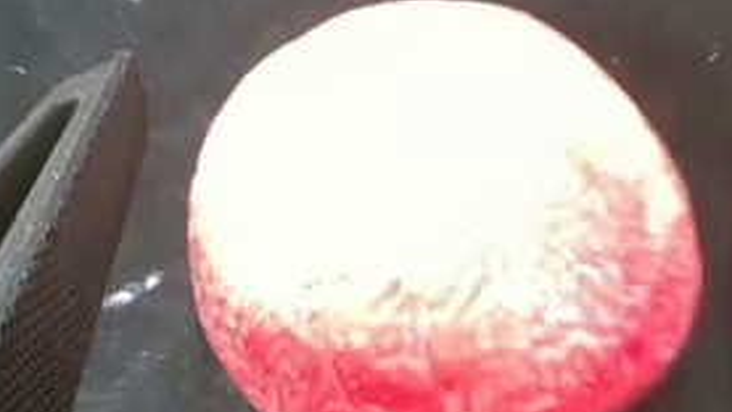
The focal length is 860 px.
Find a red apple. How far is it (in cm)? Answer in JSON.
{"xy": [445, 262], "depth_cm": 9.1}
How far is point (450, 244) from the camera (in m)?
0.092
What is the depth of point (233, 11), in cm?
16.3
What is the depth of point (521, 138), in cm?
9.6
